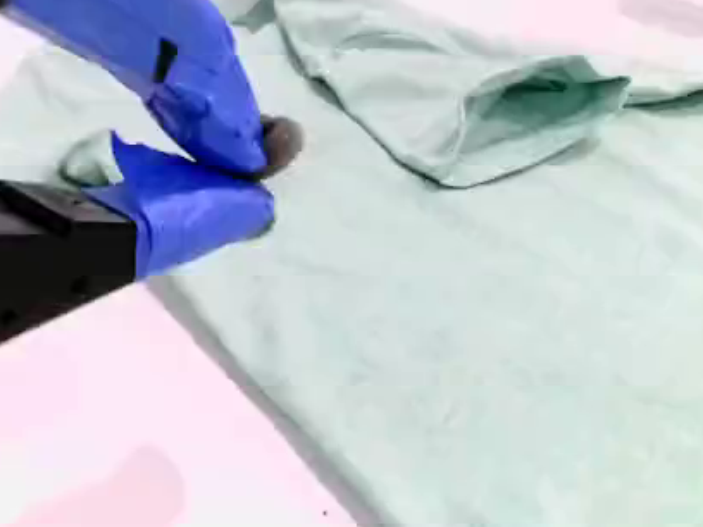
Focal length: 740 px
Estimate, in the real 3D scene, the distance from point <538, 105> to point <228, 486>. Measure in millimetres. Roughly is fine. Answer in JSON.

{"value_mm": 171}

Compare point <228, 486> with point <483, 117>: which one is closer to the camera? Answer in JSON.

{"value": "point <228, 486>"}

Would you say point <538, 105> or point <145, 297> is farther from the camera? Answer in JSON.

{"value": "point <538, 105>"}

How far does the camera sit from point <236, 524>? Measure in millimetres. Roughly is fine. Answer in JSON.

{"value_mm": 142}

